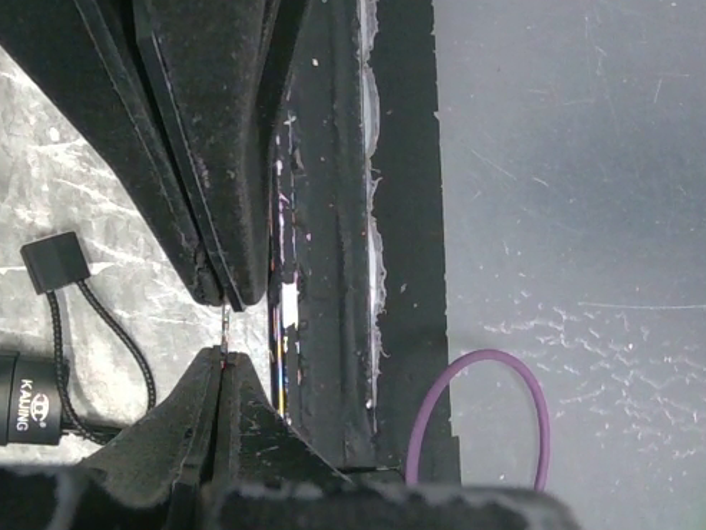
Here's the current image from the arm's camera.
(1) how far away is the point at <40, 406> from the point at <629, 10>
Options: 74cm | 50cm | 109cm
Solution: 50cm
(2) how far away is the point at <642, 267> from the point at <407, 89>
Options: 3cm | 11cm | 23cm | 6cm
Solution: 23cm
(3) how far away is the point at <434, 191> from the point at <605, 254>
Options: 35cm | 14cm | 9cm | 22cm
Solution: 14cm
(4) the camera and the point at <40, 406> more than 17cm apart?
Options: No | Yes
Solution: Yes
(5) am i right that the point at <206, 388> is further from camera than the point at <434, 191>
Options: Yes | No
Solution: No
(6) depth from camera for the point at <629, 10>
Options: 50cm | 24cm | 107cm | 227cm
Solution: 50cm
